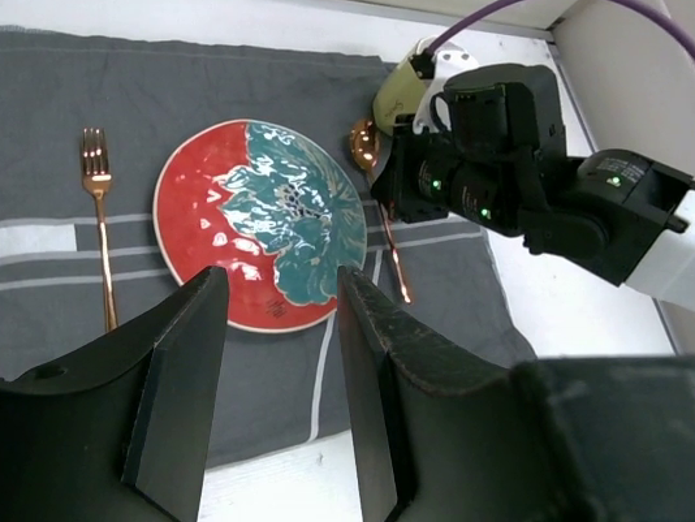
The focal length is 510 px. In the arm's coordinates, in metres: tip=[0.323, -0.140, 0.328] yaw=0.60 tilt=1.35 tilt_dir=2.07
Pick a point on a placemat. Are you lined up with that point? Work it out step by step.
Placemat: at (27, 89)
Where the gripper would land if lowered straight down: (143, 390)
Error right in the picture ~ -0.134 m
Error up in the picture ~ 0.253 m
Picture right, in the arm's axes = (cos(yaw), sin(yaw)) = (cos(0.60), sin(0.60)) = (0.825, 0.565)
Picture up, in the arm's axes = (-sin(yaw), cos(yaw)) = (-0.565, 0.825)
Move = error right * picture right + error up * picture up = -0.134 * (0.825, 0.565) + 0.253 * (-0.565, 0.825) = (-0.253, 0.133) m
New position = tip + move = (0.323, -0.140) + (-0.253, 0.133) = (0.070, -0.007) m
Distance to move = sqrt((-0.253)**2 + 0.133**2) = 0.286 m
Lined up (within 0.02 m)? 0.286 >= 0.02, so no
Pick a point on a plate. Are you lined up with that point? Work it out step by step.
Plate: at (253, 202)
Where the gripper would land if lowered straight down: (143, 390)
Error right in the picture ~ 0.083 m
Error up in the picture ~ 0.180 m
Picture right, in the arm's axes = (cos(yaw), sin(yaw)) = (cos(0.60), sin(0.60)) = (0.825, 0.565)
Picture up, in the arm's axes = (-sin(yaw), cos(yaw)) = (-0.565, 0.825)
Move = error right * picture right + error up * picture up = 0.083 * (0.825, 0.565) + 0.180 * (-0.565, 0.825) = (-0.033, 0.195) m
New position = tip + move = (0.323, -0.140) + (-0.033, 0.195) = (0.290, 0.055) m
Distance to move = sqrt((-0.033)**2 + 0.195**2) = 0.198 m
Lined up (within 0.02 m)? 0.198 >= 0.02, so no
